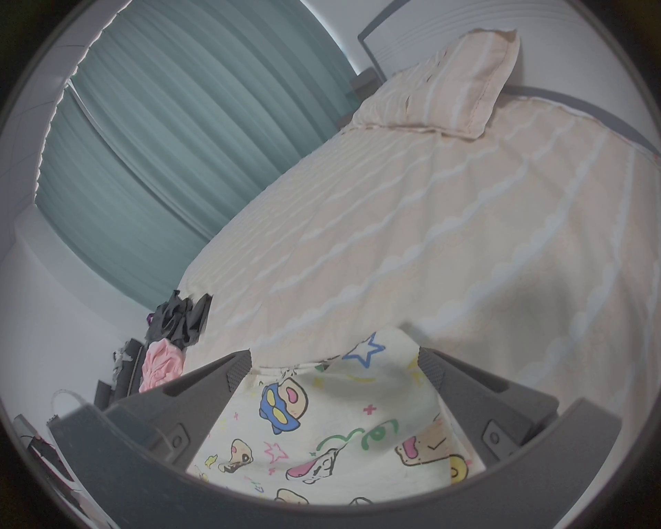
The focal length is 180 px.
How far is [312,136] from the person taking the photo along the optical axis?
1.15 m

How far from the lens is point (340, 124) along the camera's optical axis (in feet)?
3.73

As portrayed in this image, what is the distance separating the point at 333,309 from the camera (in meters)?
0.19

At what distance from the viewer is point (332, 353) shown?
0.534 feet

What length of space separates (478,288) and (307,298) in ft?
0.61

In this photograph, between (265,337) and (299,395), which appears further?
(265,337)

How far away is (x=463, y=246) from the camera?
0.15 metres

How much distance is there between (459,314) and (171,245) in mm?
2005

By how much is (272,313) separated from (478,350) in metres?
0.24

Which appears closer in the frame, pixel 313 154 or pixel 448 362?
pixel 448 362

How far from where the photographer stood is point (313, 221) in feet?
1.13

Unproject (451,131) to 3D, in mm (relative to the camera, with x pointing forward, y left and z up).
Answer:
(253, -234, 257)

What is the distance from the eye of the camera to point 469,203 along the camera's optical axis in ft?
0.54

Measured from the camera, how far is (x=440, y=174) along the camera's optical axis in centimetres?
21.7

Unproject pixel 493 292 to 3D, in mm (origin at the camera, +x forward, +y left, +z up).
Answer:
(110, -130, -22)

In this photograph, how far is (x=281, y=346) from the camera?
203 mm

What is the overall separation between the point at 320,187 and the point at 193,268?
43.66 inches

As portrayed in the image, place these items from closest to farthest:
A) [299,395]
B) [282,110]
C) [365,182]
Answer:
1. [299,395]
2. [365,182]
3. [282,110]

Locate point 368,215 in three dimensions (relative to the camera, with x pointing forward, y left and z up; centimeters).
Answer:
(25.7, -5.7, 7.3)

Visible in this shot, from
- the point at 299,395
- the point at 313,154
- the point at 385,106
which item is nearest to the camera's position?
the point at 299,395

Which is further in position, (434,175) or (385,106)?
(385,106)

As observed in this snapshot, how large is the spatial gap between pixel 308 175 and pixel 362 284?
0.54 metres

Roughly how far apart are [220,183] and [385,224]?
1433mm
